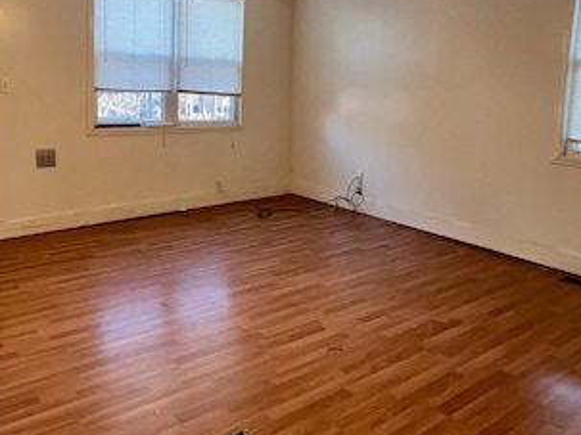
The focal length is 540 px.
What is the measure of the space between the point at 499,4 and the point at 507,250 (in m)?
2.00

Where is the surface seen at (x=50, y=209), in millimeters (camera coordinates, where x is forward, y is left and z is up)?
(4697, 2153, 89)

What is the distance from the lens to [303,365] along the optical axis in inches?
109

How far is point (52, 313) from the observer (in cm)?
317

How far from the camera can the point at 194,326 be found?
3095 millimetres

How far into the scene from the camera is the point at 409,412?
2447 millimetres

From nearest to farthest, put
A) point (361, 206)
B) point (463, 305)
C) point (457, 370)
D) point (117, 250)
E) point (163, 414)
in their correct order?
point (163, 414) → point (457, 370) → point (463, 305) → point (117, 250) → point (361, 206)

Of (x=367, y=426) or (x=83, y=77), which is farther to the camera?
(x=83, y=77)

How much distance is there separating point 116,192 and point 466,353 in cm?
349

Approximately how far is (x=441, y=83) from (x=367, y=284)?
2.08 m

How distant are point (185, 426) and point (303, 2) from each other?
4.95 m

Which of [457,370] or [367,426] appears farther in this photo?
[457,370]

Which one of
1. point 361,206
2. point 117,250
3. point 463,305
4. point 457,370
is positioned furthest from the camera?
point 361,206

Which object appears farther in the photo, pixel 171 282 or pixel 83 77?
pixel 83 77

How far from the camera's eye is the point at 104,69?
15.6 feet

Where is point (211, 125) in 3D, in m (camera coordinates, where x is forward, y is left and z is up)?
(5.65, 0.86, 1.01)

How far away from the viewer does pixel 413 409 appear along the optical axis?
247 cm

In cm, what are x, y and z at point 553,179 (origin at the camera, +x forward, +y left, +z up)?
(422, -199, 32)

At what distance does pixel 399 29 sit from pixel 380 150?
3.90 feet

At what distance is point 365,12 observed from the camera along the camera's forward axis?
529 centimetres

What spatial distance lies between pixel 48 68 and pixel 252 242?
232cm

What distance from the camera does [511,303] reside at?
361 cm

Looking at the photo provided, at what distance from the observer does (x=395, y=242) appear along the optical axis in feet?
15.7
